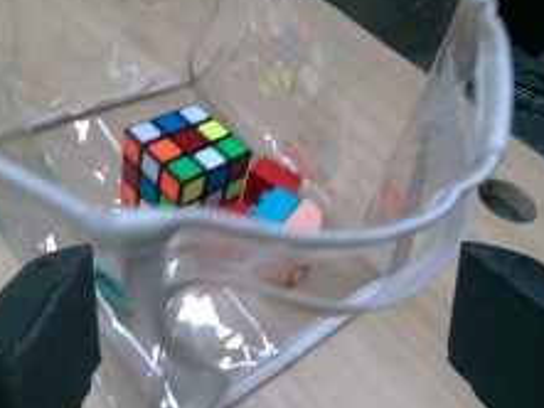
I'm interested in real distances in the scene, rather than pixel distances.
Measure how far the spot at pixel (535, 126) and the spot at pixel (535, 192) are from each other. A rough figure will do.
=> 1527 millimeters or so.
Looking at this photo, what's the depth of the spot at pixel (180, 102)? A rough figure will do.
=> 437 millimeters.
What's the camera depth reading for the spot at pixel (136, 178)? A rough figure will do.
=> 324 millimeters or so.
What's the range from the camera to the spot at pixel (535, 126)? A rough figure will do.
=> Roughly 1833 millimeters from the viewpoint.
